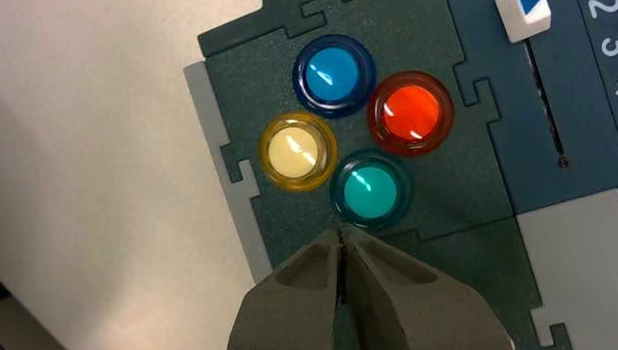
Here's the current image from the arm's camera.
<question>What is the direct line distance between the surface at <330, 121> and the surface at <52, 230> in centimeters? Leave out the unit.</question>
<answer>23.5</answer>
<question>What is the direct line distance between the surface at <403, 139> and the surface at <357, 49> in centimeters? Leave out the unit.</question>
<answer>3.7</answer>
<question>What is the direct line distance between the surface at <467, 222> and the surface at <504, 140> in centimeters? Leave out the unit.</question>
<answer>3.3</answer>
<question>For this photo, is the surface at <52, 230> or the surface at <504, 140> closer to the camera?</question>
<answer>surface at <504, 140></answer>
<question>How far off is the surface at <252, 87> from whoever took this picture in centimeters? Leave out the unit.</question>
<answer>16.1</answer>
<question>please estimate depth for the surface at <403, 139>
Report lengths in centimeters. Leave out the unit.</question>
<answer>14.6</answer>
<question>How far away from the viewer does the surface at <357, 49> sit in centimeters? Leave out the unit.</question>
<answer>14.8</answer>
